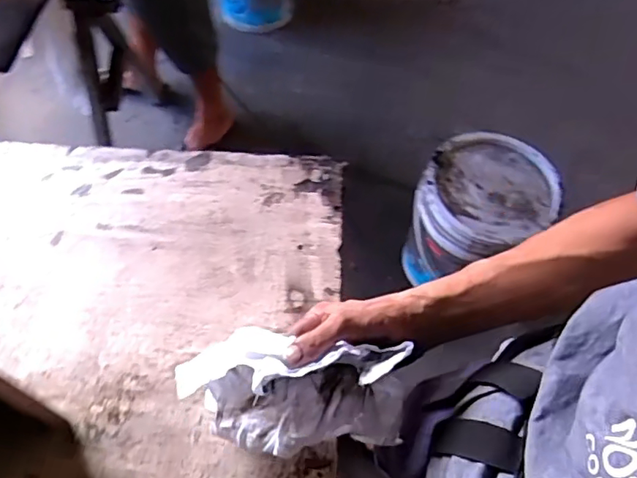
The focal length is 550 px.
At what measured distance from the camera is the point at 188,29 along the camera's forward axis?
1.333 metres

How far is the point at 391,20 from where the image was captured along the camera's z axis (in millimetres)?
2399

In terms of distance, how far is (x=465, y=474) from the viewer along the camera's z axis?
428 millimetres

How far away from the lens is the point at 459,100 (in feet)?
7.083

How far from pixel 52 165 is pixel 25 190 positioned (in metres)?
0.045

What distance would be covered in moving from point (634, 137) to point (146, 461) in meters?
2.328

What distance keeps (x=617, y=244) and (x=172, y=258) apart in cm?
44.8

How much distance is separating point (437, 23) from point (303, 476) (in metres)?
2.068

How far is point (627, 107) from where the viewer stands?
2.263 metres

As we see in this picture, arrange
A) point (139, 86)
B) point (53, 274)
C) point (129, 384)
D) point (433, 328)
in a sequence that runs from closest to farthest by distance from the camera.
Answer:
point (433, 328), point (129, 384), point (53, 274), point (139, 86)

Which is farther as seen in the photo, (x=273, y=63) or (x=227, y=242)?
(x=273, y=63)

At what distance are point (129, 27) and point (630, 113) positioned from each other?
195.2 centimetres

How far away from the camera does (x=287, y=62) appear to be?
193.1 cm

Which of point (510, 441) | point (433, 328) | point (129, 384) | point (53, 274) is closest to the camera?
point (510, 441)

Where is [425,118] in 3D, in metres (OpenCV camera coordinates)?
(0.403, -0.455, 2.104)

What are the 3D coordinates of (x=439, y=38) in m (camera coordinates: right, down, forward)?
(0.473, -0.789, 2.184)

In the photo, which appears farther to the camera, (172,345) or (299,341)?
(172,345)

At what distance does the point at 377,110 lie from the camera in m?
2.063

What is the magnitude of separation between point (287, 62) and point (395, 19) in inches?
29.06

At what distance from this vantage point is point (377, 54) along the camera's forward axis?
2.087 m

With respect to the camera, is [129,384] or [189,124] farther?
[189,124]

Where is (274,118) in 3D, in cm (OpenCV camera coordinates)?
(-15.8, -43.1, 195.4)

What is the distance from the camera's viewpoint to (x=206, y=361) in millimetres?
492
